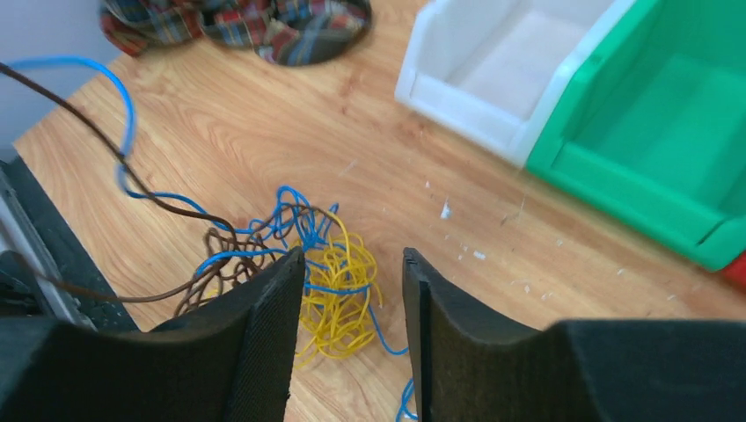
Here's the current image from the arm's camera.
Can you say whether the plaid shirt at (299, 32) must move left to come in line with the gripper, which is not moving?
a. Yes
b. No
b.
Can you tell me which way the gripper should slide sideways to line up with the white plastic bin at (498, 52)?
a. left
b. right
b.
